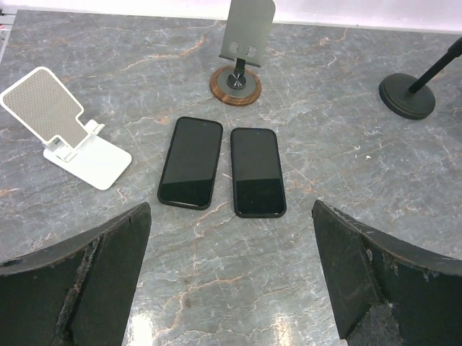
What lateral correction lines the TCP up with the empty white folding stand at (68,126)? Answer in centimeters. Left by 20.6 cm.
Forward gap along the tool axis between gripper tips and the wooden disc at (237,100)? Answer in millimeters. Roughly 329 mm.
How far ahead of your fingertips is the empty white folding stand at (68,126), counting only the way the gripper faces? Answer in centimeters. Roughly 18.9 cm.
